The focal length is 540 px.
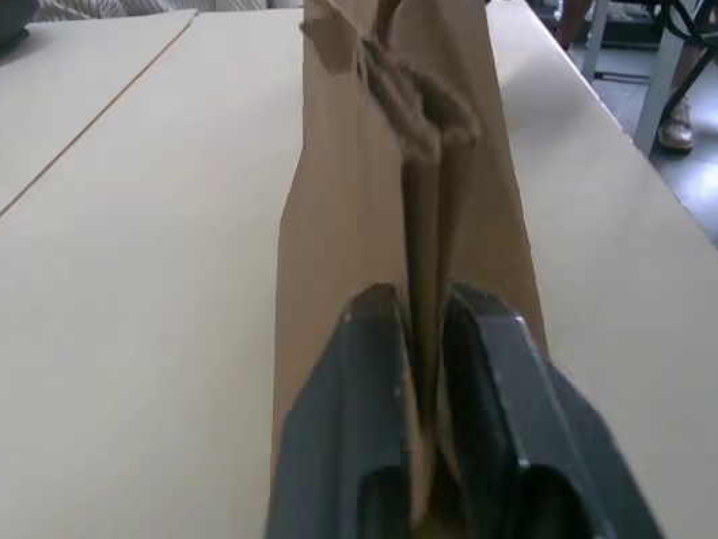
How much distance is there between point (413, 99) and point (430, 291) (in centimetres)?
3.1

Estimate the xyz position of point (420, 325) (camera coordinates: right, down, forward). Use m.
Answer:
(0.009, 0.008, 0.082)

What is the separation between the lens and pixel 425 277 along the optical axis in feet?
0.269

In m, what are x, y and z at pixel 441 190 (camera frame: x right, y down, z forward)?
(0.013, -0.013, 0.085)

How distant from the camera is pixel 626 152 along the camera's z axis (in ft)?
1.092

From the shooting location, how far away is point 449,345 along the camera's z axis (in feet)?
0.253

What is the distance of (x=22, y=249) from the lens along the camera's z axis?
0.952ft

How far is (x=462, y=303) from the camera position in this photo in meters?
0.077

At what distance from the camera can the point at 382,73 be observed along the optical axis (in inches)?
3.49

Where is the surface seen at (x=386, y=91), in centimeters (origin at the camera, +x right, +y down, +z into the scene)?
(0.4, -2.9, 8.6)

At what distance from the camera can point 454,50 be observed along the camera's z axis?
0.342 ft

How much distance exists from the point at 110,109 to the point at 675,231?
41.3 centimetres

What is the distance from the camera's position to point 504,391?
2.58 inches

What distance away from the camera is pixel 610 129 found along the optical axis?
357mm

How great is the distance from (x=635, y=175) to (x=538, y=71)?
6.89 inches
